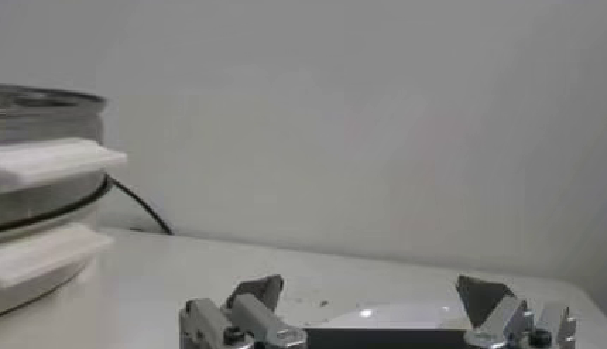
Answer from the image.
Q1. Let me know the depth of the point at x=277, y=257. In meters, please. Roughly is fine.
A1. 0.66m

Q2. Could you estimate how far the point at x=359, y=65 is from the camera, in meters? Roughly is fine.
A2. 0.63m

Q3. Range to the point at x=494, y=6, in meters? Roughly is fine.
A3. 0.58m

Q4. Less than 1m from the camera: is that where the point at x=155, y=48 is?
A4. Yes

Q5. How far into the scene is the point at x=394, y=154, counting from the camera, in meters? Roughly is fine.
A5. 0.65m

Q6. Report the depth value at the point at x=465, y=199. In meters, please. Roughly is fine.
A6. 0.64m

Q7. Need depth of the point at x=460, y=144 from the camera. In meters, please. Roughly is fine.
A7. 0.62m

